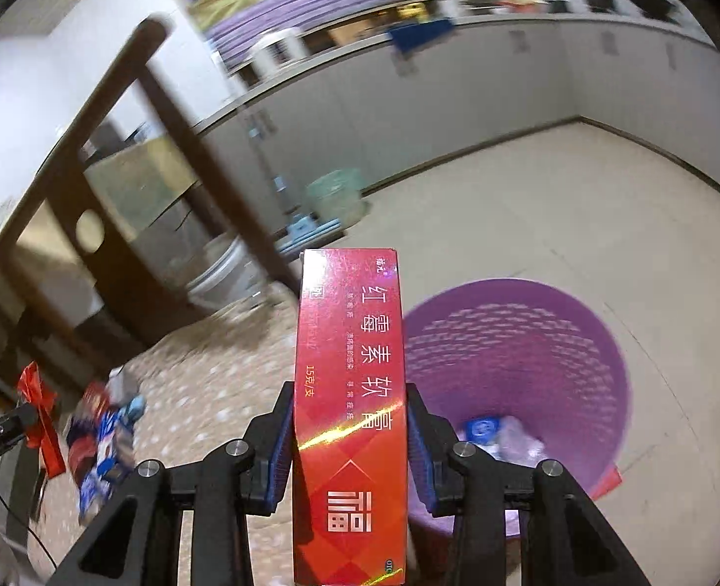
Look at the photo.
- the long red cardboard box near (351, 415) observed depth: 3.6 in
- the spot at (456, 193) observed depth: 47.5 in
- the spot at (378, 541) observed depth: 2.9 in
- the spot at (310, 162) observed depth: 53.8 in
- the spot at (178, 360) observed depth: 13.4 in
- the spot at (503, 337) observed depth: 11.2 in
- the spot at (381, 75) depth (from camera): 45.4 in
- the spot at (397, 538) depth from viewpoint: 2.9 in
